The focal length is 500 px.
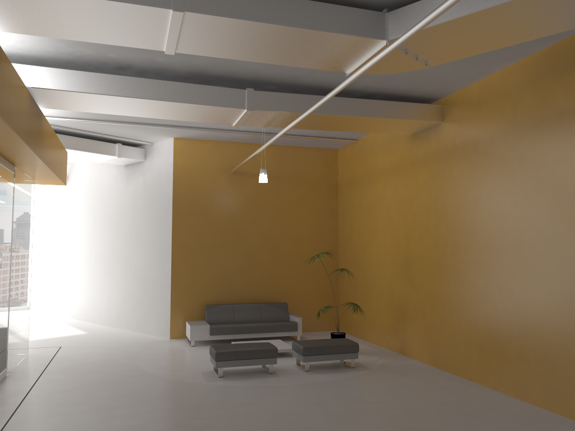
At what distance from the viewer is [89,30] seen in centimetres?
489

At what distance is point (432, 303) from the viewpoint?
8459mm

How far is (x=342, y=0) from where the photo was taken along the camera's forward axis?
5083mm

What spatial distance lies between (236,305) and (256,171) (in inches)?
125

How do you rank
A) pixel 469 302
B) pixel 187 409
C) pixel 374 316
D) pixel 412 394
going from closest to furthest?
1. pixel 187 409
2. pixel 412 394
3. pixel 469 302
4. pixel 374 316

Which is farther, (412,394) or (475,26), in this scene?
(412,394)

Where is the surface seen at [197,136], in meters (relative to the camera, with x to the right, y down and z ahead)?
(-2.01, -1.77, 11.18)

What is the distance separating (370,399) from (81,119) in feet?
24.2

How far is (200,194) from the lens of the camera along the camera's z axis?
11381 millimetres

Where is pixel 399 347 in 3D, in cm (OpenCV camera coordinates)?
(213, 251, 945)

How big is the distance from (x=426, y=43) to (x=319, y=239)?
292 inches

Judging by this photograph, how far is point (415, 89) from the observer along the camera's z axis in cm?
789

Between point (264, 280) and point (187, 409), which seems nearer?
point (187, 409)

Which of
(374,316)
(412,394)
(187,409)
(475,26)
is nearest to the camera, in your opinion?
(475,26)

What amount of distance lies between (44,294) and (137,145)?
264 inches

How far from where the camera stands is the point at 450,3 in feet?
12.0

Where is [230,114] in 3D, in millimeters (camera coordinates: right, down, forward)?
(-865, -1538, 7555)

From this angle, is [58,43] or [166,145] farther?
[166,145]

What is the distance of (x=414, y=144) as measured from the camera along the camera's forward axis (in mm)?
9136

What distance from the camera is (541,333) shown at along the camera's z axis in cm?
623

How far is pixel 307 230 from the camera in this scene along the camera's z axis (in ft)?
39.7

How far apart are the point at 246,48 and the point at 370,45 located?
4.32 ft

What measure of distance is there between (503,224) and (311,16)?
399 centimetres
